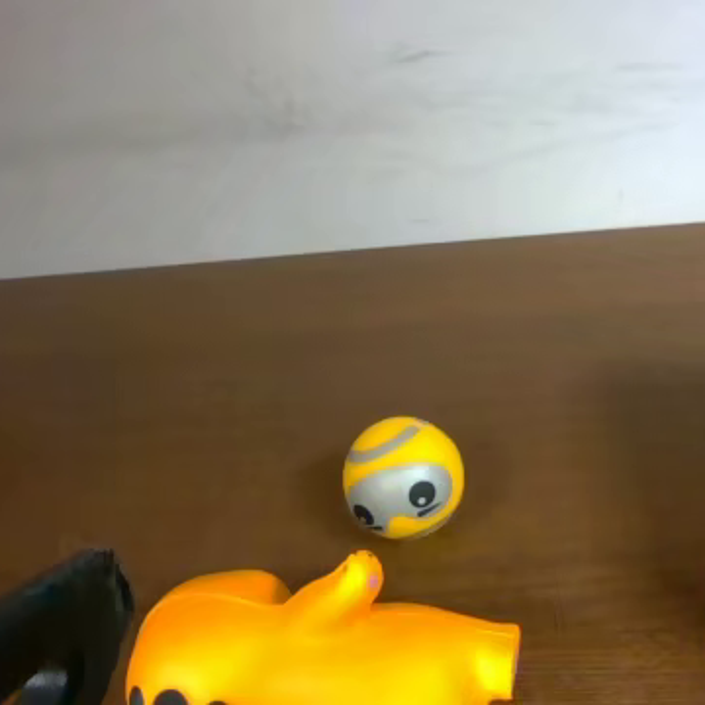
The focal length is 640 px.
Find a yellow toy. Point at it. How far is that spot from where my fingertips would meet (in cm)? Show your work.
Where the fingertips would meet: at (425, 579), depth ≈ 9.5 cm
Yellow toy: at (239, 647), depth ≈ 21.3 cm
Forward = object depth - fingertip depth = 21.3 - 9.5 = 11.8 cm
Right of the fingertips ≈ -6.4 cm
Down from the fingertips ≈ 6.5 cm
Distance = √(forward² + right² + down²) = √(11.8² + (-6.4)² + 6.5²) = 14.9 cm
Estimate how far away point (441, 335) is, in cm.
47.7
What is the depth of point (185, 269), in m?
0.632
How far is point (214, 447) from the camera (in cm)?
39.1
